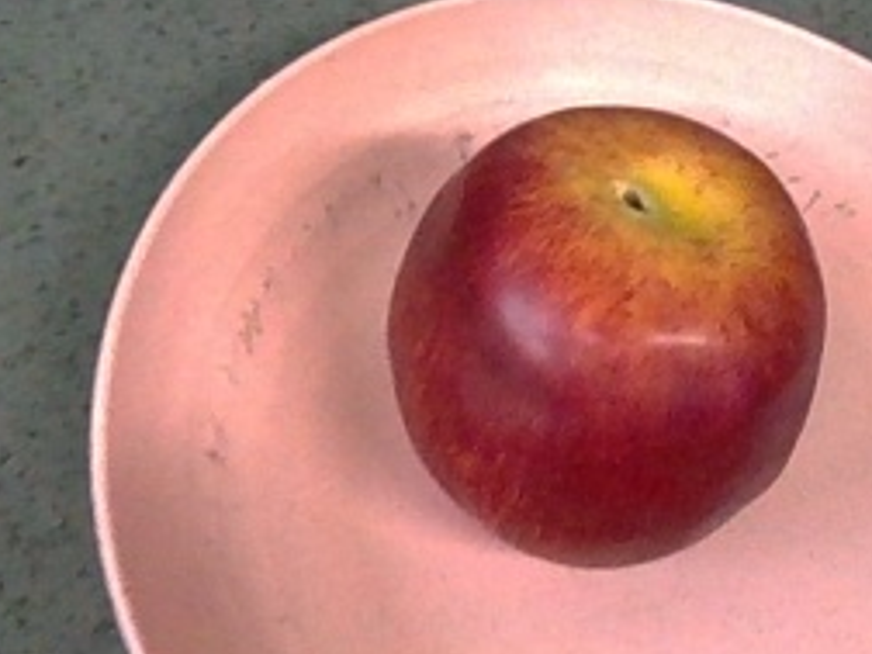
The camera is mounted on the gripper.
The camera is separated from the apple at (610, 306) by 225 mm.
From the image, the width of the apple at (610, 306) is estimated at 77 mm.
